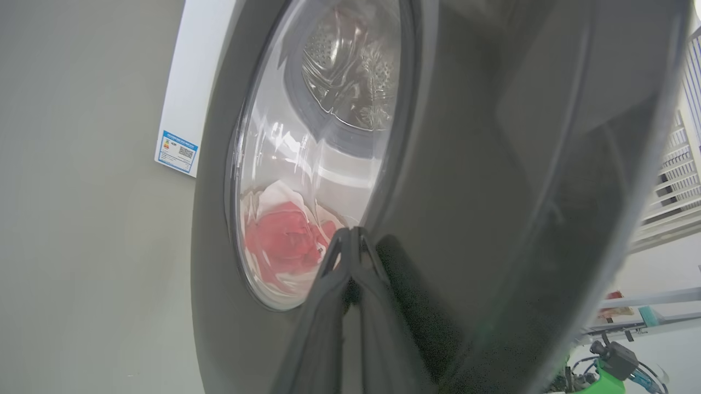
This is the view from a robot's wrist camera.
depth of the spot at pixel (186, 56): 41 cm
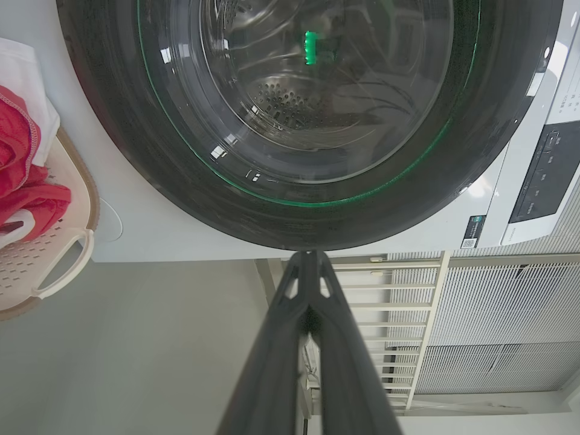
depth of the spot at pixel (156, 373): 77 cm
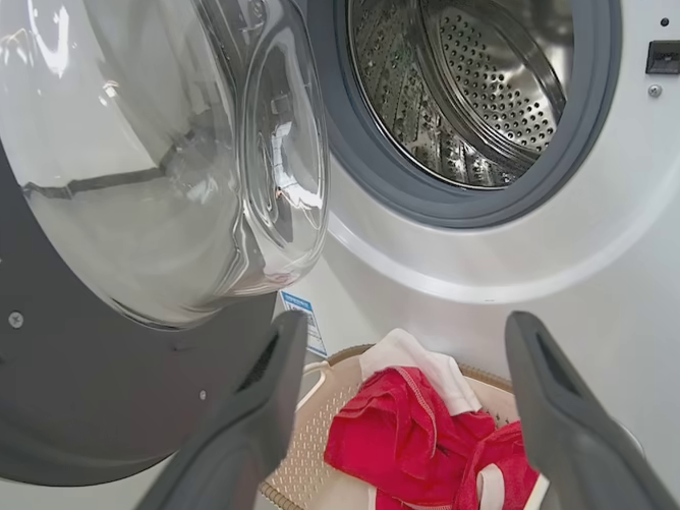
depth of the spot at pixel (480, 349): 53 cm
